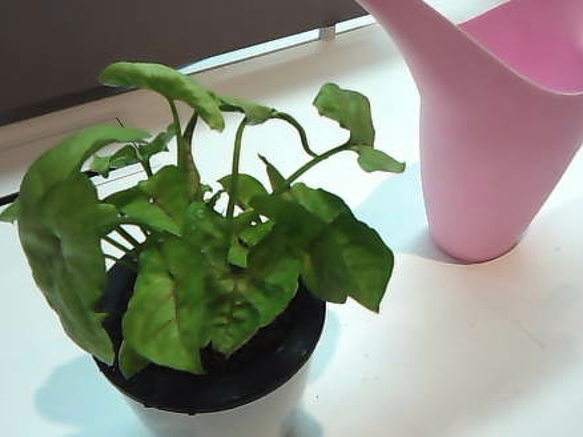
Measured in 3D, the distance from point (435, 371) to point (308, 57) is 49 cm.
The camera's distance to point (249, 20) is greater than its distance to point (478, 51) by 39 cm.
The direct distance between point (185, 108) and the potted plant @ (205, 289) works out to 50 cm.
